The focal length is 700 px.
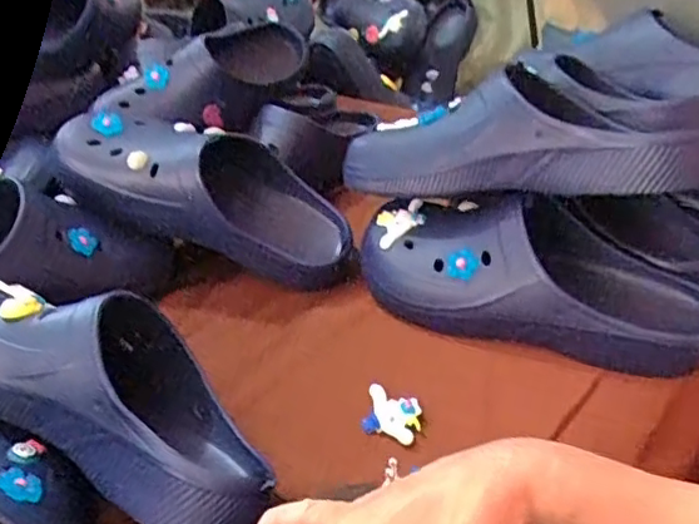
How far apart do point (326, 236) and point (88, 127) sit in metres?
0.24

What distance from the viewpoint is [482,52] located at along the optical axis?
1.22 metres

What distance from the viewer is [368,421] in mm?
492

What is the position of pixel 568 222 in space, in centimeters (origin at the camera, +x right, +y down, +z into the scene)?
(17.9, -3.2, 57.5)

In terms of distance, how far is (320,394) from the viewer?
20.29 inches

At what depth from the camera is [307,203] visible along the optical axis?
658mm

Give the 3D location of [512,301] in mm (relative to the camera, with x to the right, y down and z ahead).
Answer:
(124, 30, 531)

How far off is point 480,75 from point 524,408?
871 millimetres

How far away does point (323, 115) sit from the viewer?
2.783 ft

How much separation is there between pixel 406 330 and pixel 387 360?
45mm

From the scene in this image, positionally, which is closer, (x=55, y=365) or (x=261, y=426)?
(x=55, y=365)

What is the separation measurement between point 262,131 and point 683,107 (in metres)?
0.40

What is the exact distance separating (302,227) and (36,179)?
24.4cm

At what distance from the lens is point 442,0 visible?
1.45 metres

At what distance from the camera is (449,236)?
1.910 ft

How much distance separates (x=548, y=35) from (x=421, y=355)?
492mm

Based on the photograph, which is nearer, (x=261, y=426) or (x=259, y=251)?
(x=261, y=426)

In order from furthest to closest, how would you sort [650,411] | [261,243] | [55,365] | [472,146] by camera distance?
1. [261,243]
2. [472,146]
3. [650,411]
4. [55,365]

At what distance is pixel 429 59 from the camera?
1237 millimetres

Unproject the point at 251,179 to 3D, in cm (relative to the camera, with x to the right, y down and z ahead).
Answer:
(-8.9, -7.4, 63.6)

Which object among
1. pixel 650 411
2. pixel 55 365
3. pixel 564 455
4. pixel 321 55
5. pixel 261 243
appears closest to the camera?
pixel 564 455

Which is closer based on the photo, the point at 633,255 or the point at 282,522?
the point at 282,522

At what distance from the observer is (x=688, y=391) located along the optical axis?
0.50 metres
